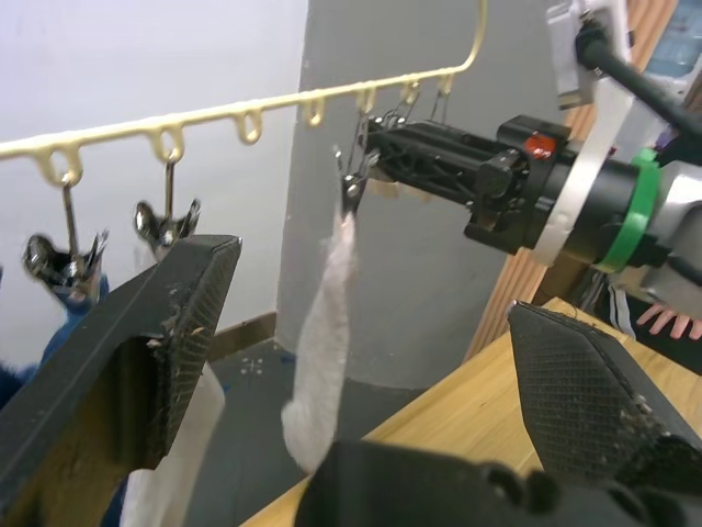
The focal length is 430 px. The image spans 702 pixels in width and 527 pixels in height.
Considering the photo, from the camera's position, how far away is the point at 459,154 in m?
0.19

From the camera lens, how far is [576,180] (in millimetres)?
174

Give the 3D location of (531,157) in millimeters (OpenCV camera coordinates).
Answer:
(76, -44, 182)

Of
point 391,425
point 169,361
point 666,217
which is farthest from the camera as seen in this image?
point 391,425

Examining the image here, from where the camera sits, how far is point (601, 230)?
173mm

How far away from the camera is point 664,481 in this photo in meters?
0.06

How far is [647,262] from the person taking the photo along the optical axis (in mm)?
170

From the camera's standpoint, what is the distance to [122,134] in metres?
0.13

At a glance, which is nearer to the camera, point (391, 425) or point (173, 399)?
point (173, 399)

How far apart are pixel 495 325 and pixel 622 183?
0.62 metres

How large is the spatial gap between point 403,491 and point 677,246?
0.17 meters

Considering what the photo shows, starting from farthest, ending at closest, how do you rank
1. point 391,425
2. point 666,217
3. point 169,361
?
1. point 391,425
2. point 666,217
3. point 169,361

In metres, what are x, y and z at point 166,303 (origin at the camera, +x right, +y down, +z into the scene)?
(-0.029, 0.006, 0.068)

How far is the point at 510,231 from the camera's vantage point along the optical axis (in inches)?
7.39

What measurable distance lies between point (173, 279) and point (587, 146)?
166 mm

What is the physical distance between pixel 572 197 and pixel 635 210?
2.3 cm

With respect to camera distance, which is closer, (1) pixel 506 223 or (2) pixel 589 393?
(2) pixel 589 393

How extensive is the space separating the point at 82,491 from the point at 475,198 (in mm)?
167

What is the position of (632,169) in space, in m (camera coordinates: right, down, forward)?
(0.114, -0.038, 0.174)

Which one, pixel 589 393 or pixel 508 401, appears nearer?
pixel 589 393

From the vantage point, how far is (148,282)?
7.2 centimetres

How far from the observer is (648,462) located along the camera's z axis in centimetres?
6.3
